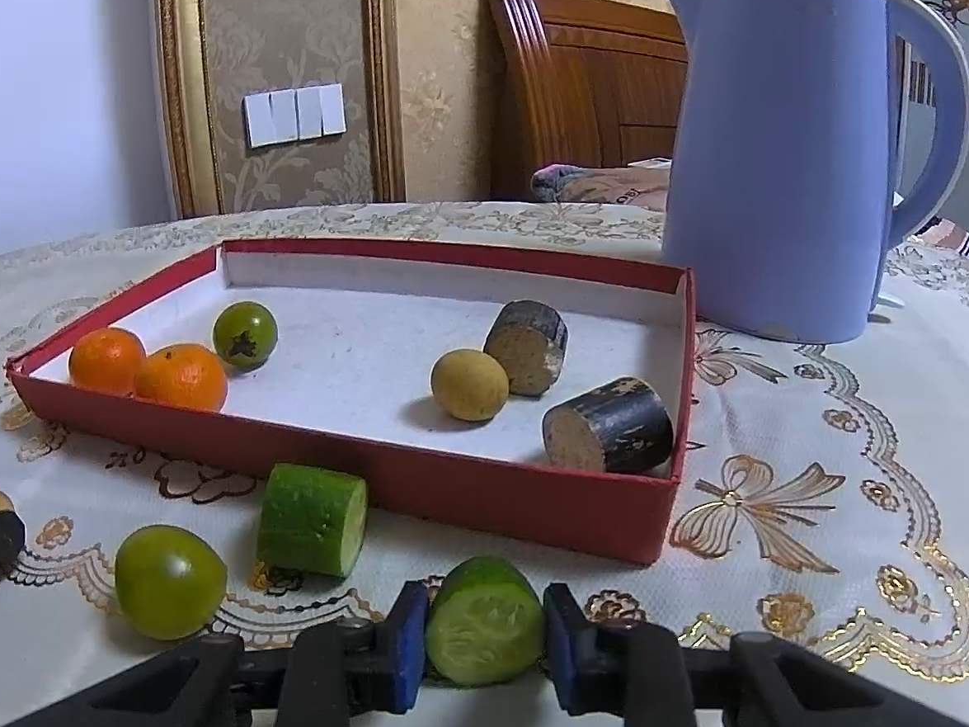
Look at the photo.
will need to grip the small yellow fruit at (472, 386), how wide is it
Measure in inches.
1.2
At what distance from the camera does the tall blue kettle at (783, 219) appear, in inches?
11.8
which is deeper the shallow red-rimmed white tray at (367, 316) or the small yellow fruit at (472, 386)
shallow red-rimmed white tray
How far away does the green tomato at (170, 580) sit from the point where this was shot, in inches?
6.0
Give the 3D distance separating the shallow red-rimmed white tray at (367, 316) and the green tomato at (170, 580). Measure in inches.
8.8
